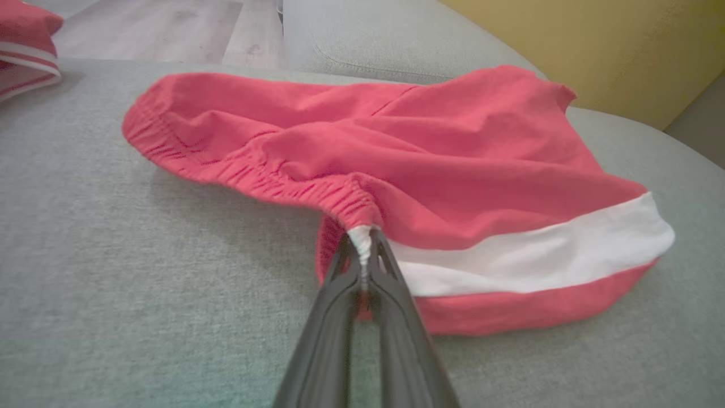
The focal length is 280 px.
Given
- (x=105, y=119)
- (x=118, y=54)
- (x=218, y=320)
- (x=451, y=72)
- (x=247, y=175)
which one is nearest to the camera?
(x=218, y=320)

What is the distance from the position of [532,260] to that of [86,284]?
0.194 m

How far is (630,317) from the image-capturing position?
14.2 centimetres

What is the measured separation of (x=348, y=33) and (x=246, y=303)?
53.1 centimetres

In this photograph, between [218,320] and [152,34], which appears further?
[152,34]

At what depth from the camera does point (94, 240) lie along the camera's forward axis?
11.4cm

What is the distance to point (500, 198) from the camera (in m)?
0.142

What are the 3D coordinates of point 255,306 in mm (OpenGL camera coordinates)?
(-43, -36, -110)

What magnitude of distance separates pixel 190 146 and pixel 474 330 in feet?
0.520

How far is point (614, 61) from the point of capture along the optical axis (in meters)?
0.542

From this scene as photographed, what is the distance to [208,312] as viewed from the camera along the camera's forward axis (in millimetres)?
105

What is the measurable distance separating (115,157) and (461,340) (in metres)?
0.201

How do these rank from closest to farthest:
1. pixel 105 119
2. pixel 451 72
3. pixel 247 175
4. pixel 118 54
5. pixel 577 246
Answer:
1. pixel 247 175
2. pixel 577 246
3. pixel 105 119
4. pixel 451 72
5. pixel 118 54

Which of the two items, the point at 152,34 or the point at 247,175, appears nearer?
the point at 247,175

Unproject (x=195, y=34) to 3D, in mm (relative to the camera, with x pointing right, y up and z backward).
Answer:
(-786, 854, -1256)

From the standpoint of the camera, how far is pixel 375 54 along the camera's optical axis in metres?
0.469

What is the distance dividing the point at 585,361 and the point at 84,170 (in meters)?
0.264

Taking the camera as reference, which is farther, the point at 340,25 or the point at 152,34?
the point at 152,34

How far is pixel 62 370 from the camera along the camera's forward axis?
8.5cm

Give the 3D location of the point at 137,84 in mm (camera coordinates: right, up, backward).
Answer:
(-177, 103, -208)

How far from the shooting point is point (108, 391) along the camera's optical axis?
84 millimetres

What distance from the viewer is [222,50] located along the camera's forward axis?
1190 mm

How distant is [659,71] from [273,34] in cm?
156.6
